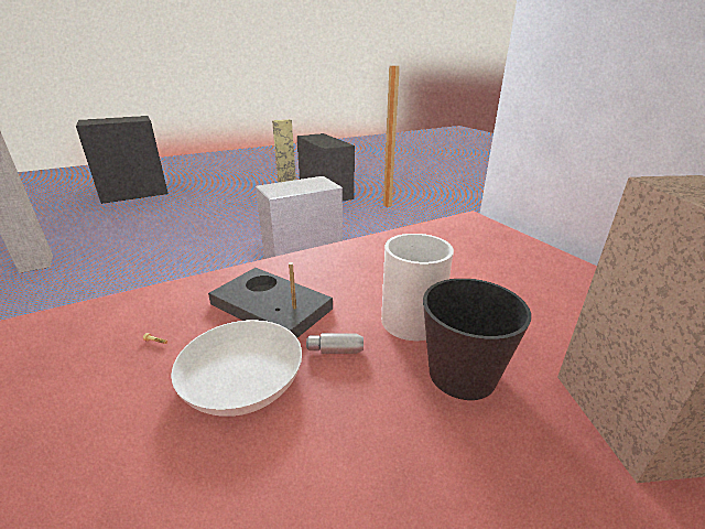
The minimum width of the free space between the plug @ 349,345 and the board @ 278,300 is 0.7 in.
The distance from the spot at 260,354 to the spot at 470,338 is 7.7 in.
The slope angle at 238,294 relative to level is 0 degrees.
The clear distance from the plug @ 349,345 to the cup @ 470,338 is 2.4 in.
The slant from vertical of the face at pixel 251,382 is 90 degrees.
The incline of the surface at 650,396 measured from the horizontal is 90 degrees.
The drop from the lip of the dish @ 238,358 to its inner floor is 0.6 in.
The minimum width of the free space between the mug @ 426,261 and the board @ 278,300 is 2.2 in.
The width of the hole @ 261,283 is 1.4 in.
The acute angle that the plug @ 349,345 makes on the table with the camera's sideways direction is 1 degree.
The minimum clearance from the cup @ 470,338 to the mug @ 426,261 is 0.5 in.
